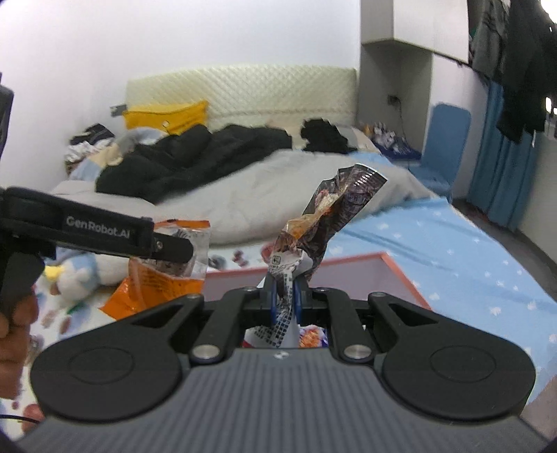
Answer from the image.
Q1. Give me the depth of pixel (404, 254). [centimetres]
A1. Close to 61.0 cm.

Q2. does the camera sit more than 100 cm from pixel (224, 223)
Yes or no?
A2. No.

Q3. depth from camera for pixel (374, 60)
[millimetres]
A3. Approximately 1724 mm.

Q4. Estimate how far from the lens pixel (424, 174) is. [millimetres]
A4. 1579 mm or so.

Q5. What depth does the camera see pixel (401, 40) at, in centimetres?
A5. Approximately 126.6 cm.

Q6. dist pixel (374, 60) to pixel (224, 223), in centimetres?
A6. 189.2 cm

